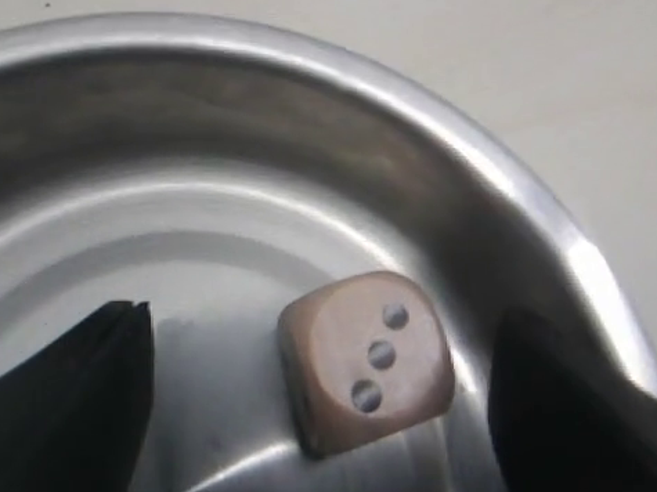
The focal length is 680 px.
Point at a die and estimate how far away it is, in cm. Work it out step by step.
Location: (364, 347)
Endpoints: (339, 282), (387, 434)
Size in pixels = √((387 - 339)² + (434 - 282)²) = 159 px
True size ≈ 2.9 cm
Depth = focal length × true size / size in pixels = 680 × 2.9 / 159 = 12.4 cm
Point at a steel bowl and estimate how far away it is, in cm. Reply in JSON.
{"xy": [206, 167], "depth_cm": 16.5}
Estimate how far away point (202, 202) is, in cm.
16.7
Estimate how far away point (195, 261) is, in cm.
16.4
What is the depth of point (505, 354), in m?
0.112
